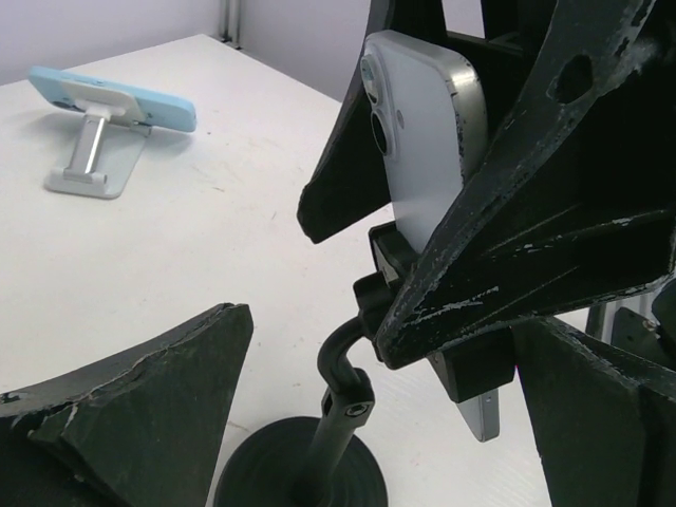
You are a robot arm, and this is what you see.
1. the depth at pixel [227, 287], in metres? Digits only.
0.418
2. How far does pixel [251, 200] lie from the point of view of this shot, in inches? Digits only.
20.0
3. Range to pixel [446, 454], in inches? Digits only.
13.5
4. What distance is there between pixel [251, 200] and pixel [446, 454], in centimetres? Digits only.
32.1
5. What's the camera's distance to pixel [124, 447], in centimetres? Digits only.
8.4
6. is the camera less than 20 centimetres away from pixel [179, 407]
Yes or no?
yes
